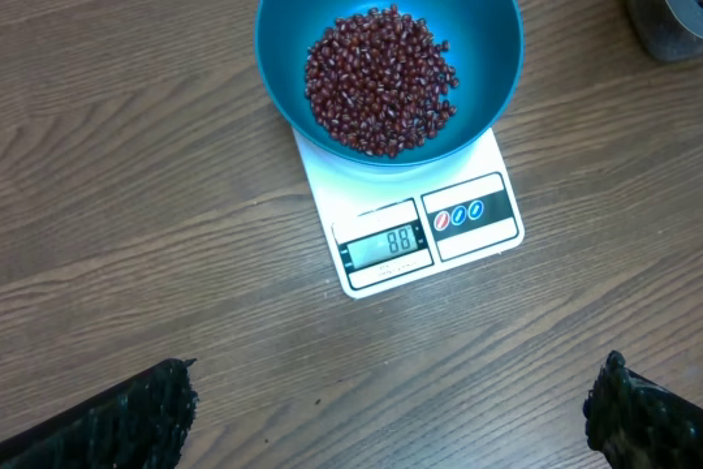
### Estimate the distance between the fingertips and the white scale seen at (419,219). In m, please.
0.243 meters

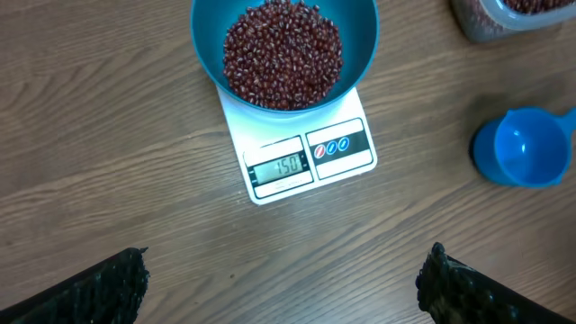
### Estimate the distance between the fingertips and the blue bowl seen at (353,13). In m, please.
0.283 meters

